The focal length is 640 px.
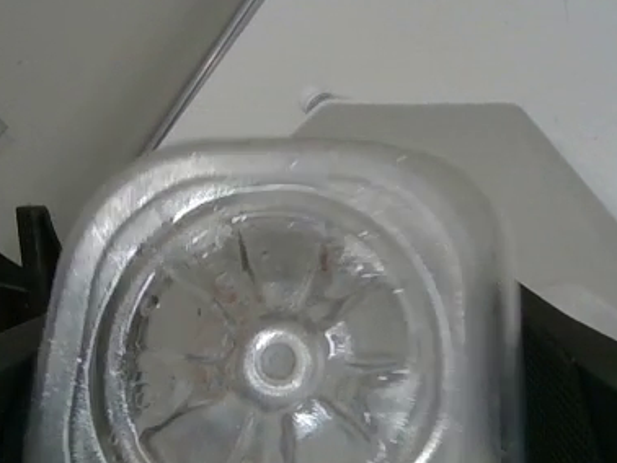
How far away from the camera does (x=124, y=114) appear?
32.78 inches

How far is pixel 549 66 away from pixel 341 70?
0.698 ft

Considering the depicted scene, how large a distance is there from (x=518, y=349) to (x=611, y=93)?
44.5 cm

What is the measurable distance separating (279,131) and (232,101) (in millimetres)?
88

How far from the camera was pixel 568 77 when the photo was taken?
50.6 centimetres

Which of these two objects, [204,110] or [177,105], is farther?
[177,105]

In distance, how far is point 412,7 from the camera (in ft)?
2.01

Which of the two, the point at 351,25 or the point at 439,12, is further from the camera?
the point at 351,25

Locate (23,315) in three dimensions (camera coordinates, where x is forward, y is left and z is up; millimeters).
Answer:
(409, 176, -52)

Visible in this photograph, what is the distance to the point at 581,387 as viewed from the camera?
0.256 ft

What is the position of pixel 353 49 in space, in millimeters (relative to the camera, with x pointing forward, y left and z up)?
(644, -46, 186)

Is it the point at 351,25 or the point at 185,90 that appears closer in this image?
the point at 351,25

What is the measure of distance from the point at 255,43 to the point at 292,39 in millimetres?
56

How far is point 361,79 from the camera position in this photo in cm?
63.0

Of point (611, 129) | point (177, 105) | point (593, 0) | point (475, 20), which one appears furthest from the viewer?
point (177, 105)

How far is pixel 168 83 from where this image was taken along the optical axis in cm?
84.2

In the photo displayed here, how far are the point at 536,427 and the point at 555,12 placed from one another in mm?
510

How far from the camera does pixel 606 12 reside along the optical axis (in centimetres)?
49.8

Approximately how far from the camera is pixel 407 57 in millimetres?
604

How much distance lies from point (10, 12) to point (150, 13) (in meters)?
0.16

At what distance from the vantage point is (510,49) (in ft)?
1.78

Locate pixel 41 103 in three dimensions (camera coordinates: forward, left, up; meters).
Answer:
(0.756, 0.311, 0.150)

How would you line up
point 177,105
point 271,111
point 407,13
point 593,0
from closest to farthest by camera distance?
1. point 593,0
2. point 407,13
3. point 271,111
4. point 177,105
